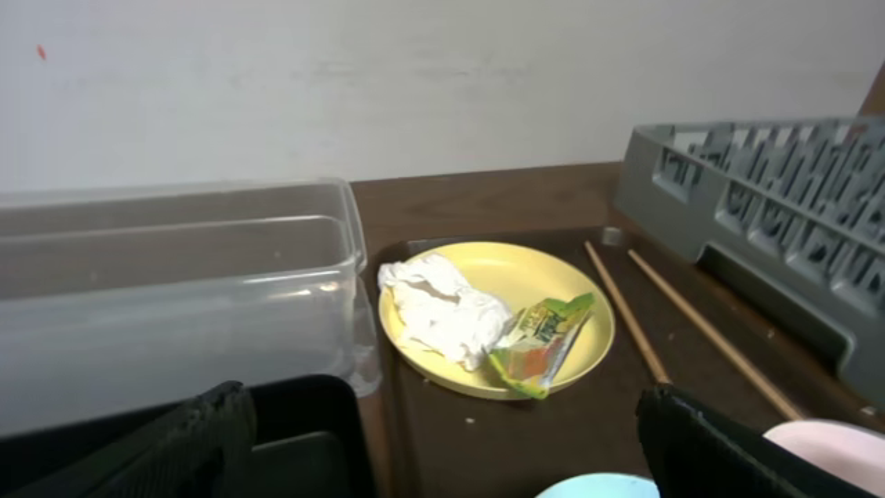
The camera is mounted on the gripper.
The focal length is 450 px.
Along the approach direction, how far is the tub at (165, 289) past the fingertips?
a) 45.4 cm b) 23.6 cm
b

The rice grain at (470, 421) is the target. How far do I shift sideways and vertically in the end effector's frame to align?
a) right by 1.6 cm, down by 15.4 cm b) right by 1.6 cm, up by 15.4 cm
a

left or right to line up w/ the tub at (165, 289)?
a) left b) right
a

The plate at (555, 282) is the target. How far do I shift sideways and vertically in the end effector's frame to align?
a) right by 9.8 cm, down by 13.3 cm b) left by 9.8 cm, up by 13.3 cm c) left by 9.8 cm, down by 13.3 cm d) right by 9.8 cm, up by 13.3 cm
a

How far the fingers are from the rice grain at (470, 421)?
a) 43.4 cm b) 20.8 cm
b

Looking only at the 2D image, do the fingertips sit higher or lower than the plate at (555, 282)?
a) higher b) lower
b

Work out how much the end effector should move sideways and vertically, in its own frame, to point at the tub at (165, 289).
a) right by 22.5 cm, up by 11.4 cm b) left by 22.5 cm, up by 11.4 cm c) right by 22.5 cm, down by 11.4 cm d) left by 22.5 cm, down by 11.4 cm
d

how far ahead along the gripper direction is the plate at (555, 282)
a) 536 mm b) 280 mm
b

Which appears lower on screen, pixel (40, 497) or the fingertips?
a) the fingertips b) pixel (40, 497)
b

